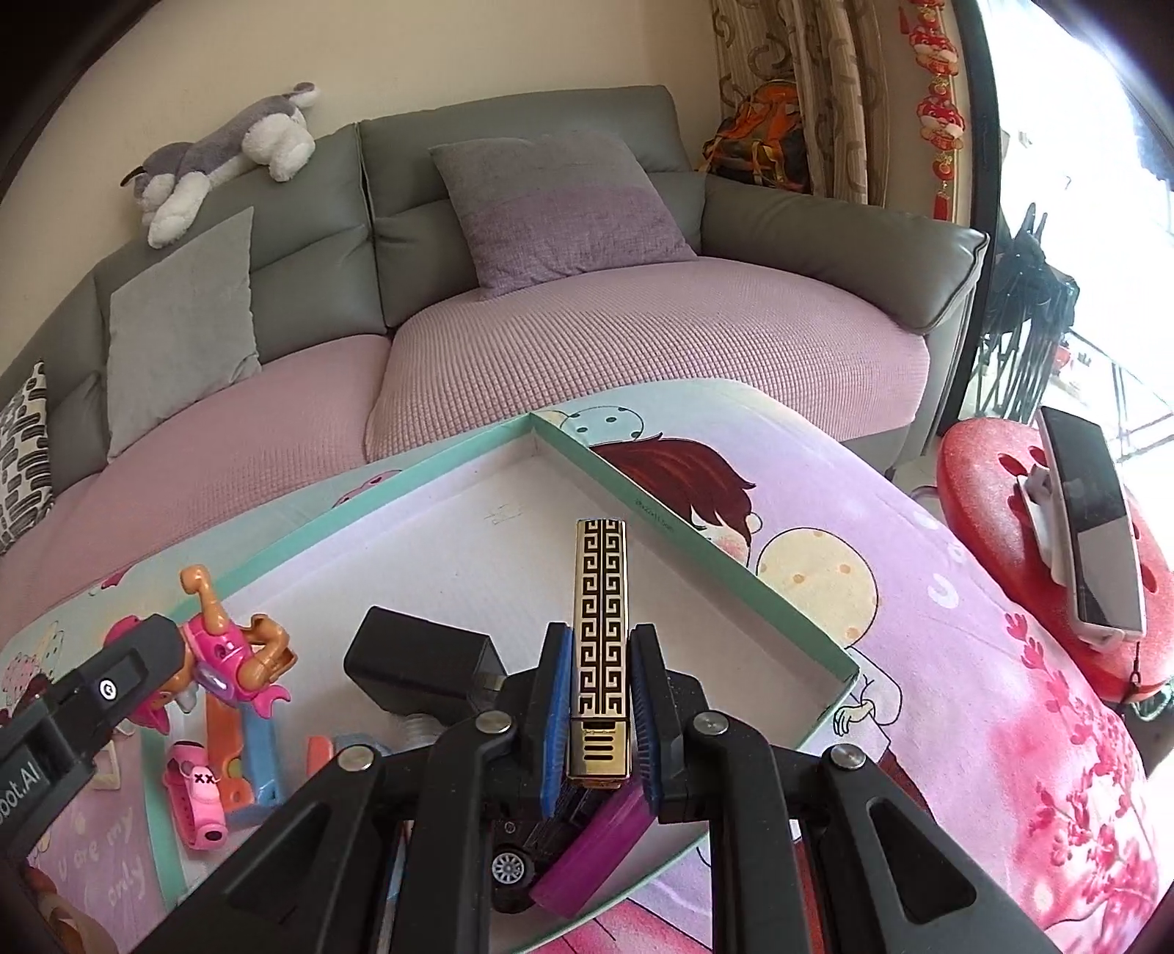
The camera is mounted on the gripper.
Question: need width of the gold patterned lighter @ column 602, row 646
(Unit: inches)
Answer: It's about 0.5 in across.

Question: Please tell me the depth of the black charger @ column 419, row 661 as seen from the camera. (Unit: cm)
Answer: 14.0 cm from the camera.

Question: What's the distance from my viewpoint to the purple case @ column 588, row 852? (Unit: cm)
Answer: The purple case @ column 588, row 852 sits about 10.7 cm away.

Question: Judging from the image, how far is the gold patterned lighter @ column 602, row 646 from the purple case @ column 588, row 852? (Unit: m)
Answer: Looks like 0.068 m.

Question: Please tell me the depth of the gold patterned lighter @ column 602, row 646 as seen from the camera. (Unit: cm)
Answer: 10.8 cm, roughly.

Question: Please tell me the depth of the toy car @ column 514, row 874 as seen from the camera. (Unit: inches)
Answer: Approximately 3.7 in.

